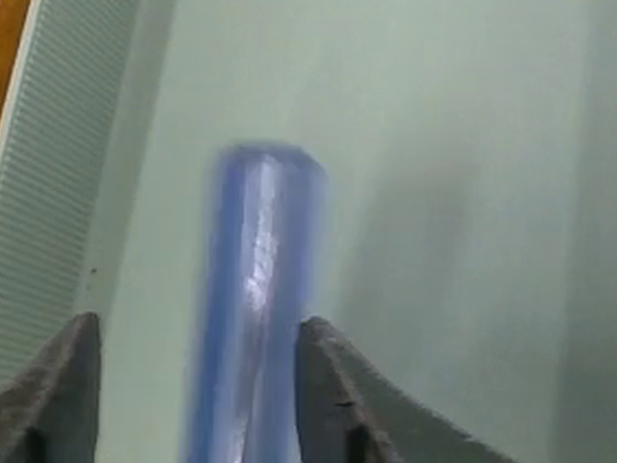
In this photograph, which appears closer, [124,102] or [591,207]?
[591,207]

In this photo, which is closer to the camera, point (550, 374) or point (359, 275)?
point (550, 374)

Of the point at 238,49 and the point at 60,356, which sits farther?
the point at 238,49

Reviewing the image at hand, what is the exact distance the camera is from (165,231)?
23.3cm

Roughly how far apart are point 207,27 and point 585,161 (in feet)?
0.373

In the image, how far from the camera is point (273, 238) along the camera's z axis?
166 mm

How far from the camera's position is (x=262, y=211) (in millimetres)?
164

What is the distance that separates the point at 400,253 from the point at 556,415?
4.9 cm

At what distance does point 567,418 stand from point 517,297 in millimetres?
27

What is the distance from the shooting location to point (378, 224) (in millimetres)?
208

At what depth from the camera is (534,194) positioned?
195mm

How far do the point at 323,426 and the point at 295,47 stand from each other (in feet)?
0.508

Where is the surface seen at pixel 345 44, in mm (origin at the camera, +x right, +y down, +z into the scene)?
(9, -49, 228)

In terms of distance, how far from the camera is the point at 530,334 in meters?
0.187

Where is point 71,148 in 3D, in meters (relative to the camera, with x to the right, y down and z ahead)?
(-0.065, -0.023, 0.231)

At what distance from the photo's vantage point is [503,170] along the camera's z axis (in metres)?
0.200

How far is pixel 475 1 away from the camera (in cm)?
21.6
